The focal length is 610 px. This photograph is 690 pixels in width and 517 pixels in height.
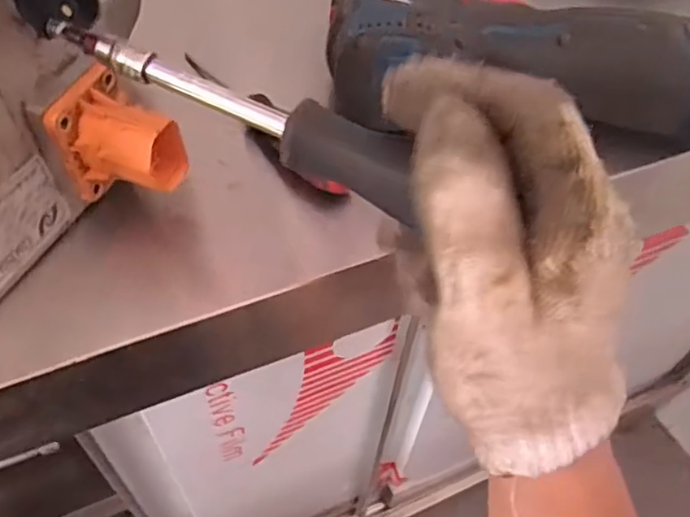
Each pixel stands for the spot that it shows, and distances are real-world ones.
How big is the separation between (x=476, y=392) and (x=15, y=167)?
0.191 metres

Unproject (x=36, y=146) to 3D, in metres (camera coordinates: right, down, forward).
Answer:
(-0.120, -0.042, 0.246)

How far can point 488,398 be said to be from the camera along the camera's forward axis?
19.5 cm

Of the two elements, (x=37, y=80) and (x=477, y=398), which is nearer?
(x=477, y=398)

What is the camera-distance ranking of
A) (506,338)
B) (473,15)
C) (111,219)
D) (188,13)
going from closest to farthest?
1. (506,338)
2. (111,219)
3. (473,15)
4. (188,13)

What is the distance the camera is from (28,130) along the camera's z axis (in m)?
0.241

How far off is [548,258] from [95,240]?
0.200 metres

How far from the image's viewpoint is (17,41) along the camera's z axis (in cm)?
22.9

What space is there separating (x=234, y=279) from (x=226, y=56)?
9.65 inches

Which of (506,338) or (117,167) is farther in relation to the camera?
(117,167)

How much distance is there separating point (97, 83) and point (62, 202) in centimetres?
5.2

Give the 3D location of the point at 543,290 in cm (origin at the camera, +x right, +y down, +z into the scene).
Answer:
(6.1, 1.1, 18.7)

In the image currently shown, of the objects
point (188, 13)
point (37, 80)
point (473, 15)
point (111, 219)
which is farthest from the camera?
point (188, 13)

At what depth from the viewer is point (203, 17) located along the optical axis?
48.7 cm

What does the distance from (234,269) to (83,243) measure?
0.068 m

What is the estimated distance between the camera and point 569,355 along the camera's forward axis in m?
0.185

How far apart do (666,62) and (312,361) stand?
27.1cm

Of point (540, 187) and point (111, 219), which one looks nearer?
point (540, 187)

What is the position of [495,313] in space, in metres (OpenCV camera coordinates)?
(0.045, 0.017, 0.181)

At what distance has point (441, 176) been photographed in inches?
7.13

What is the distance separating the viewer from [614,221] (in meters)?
0.189

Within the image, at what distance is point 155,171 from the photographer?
26.3 centimetres

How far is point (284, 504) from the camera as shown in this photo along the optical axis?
654 mm
